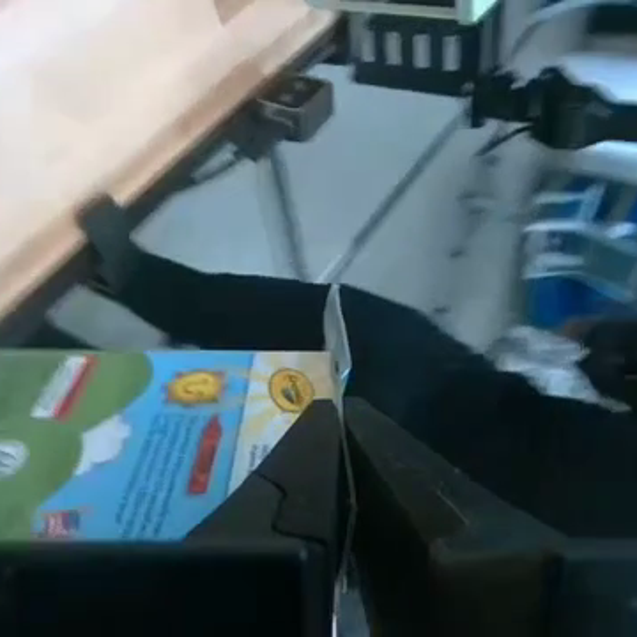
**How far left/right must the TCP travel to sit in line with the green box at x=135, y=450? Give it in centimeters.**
Left: 4.2 cm.

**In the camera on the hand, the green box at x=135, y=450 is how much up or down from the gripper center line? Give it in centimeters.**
Down: 1.0 cm.

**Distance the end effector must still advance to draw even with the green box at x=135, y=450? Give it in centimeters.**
0.6 cm.

